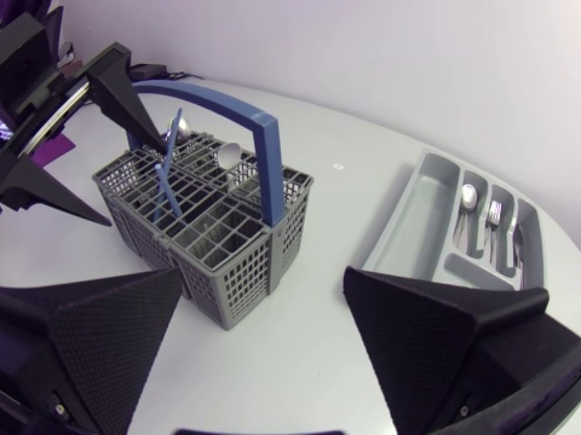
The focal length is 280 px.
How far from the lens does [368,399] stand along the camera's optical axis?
22.6 centimetres

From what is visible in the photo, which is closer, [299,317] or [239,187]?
[239,187]

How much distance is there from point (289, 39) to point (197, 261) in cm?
71.8

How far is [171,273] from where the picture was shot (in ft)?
0.30

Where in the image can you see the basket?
(217, 253)

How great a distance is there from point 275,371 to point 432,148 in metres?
0.62

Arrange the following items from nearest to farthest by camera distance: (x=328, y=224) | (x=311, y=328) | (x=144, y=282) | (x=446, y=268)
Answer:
1. (x=144, y=282)
2. (x=311, y=328)
3. (x=446, y=268)
4. (x=328, y=224)

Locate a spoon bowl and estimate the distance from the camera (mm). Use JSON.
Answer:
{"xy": [229, 154], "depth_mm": 278}

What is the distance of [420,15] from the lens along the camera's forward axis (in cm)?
44.9

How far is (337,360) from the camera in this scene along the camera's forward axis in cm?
25.8

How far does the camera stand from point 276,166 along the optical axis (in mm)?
195

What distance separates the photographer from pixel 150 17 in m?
0.85

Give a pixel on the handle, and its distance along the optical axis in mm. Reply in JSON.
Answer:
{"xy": [241, 119], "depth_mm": 175}

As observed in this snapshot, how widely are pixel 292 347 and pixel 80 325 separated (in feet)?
0.84

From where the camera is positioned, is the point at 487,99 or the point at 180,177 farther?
the point at 487,99

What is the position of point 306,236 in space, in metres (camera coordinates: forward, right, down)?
(0.382, 0.023, 0.026)

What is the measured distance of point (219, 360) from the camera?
0.25 meters

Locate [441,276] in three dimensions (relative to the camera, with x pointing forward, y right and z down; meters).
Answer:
(0.290, 0.181, 0.071)

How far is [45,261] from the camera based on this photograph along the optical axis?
0.29 metres

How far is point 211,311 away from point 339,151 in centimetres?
41.9
